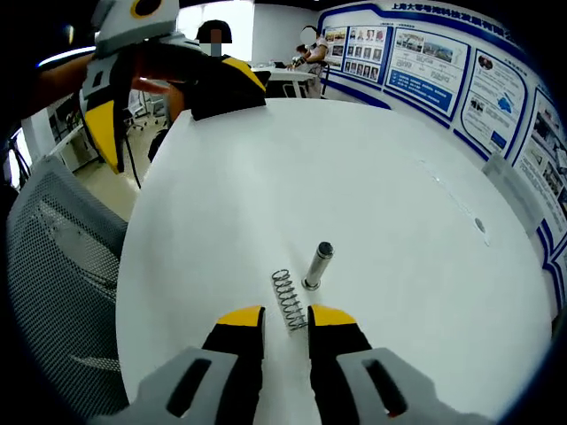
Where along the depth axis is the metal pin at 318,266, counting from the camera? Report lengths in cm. 12.6
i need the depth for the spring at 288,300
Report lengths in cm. 14.7
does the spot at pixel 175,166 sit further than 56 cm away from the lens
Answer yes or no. no
